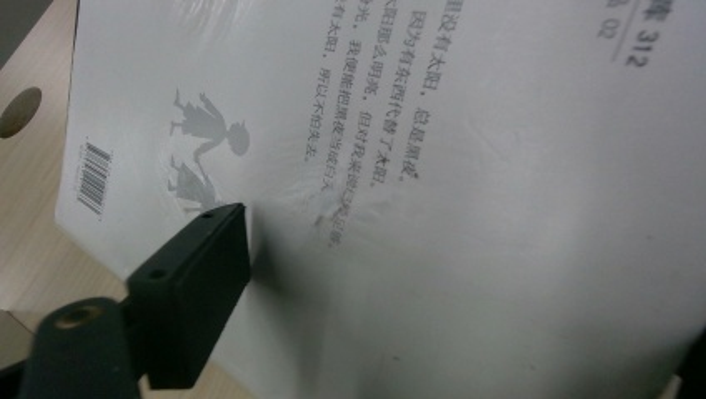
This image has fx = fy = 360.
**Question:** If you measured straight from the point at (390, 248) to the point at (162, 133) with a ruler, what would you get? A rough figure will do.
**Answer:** 0.08 m.

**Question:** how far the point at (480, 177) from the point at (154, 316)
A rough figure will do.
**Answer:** 0.06 m.

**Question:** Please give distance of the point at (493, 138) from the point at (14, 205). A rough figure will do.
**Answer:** 0.32 m.

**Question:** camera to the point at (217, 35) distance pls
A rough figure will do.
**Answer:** 0.10 m.

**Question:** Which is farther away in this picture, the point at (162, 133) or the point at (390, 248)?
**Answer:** The point at (162, 133).

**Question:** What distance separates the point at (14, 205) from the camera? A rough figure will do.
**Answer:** 0.25 m.

